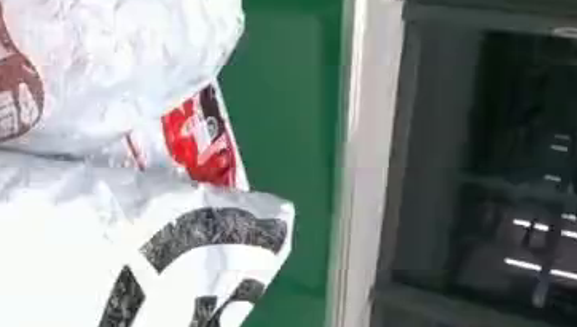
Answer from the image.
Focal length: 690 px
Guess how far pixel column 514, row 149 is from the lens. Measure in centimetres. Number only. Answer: 272.0
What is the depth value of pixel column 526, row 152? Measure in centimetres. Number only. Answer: 270.1
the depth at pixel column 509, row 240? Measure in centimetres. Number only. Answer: 279.8
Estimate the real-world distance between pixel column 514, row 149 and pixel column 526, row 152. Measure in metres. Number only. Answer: 0.048
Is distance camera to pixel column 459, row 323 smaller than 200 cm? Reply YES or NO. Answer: NO
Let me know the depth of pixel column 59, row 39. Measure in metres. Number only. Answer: 0.334
